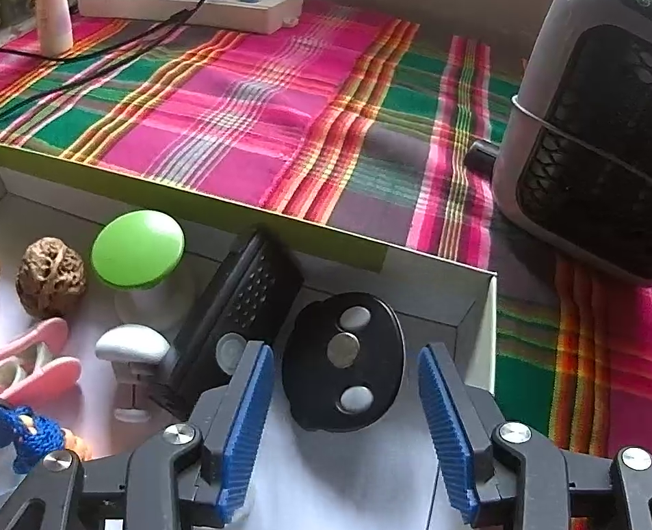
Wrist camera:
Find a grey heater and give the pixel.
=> (640,131)
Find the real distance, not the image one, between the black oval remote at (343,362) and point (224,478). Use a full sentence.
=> The black oval remote at (343,362) and point (224,478) sit about 56 mm from each other.
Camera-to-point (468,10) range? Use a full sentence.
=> From the lens, point (468,10) is about 386 mm away.
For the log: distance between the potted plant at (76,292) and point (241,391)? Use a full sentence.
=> I don't see the potted plant anywhere in the frame.
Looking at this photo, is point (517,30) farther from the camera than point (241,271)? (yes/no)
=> yes
